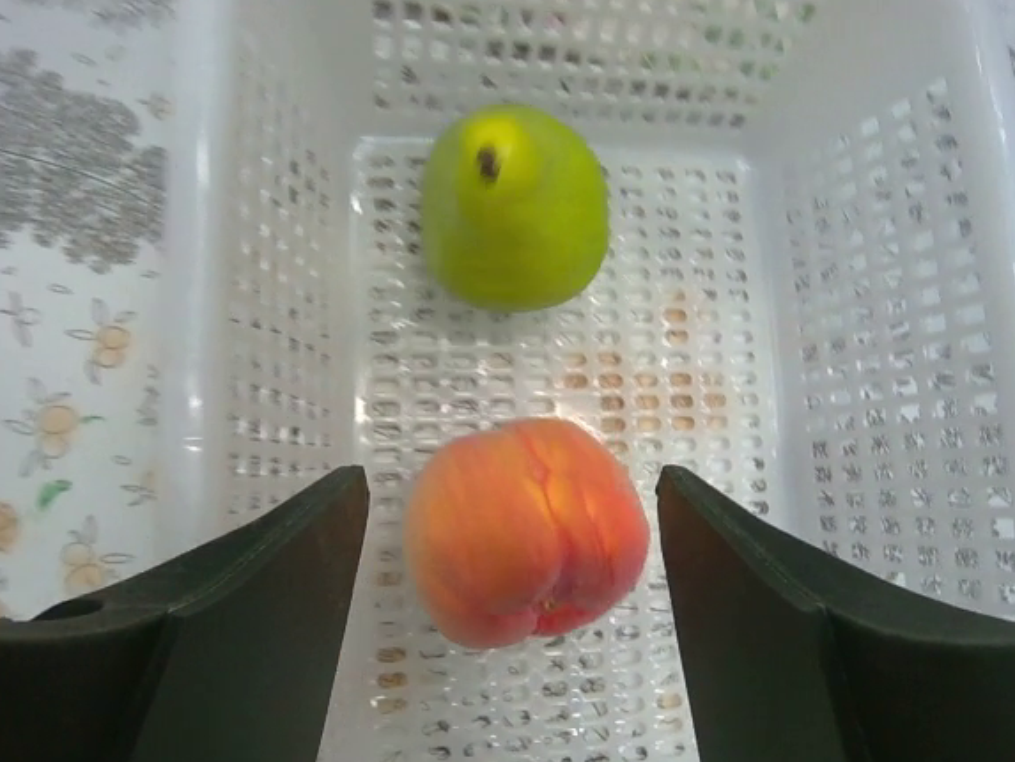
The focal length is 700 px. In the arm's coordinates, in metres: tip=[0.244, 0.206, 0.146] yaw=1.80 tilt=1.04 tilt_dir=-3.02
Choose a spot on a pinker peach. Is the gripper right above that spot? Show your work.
Pinker peach: pixel (525, 520)
Where the gripper would land: (476, 491)
Error right in the picture: about 0.012 m
Error up in the picture: about -0.008 m
Picture right, in the arm's axes = (cos(yaw), sin(yaw)) = (cos(1.80), sin(1.80)) = (-0.227, 0.974)
Picture up, in the arm's axes = (-sin(yaw), cos(yaw)) = (-0.974, -0.227)
Move = error right * picture right + error up * picture up = 0.012 * (-0.227, 0.974) + (-0.008) * (-0.974, -0.227) = (0.005, 0.014) m
New position = tip + move = (0.244, 0.206) + (0.005, 0.014) = (0.249, 0.220) m
Length of the move = sqrt(0.005^2 + 0.014^2) = 0.015 m
Lined up (within 0.02 m)? 0.015 < 0.02, so yes
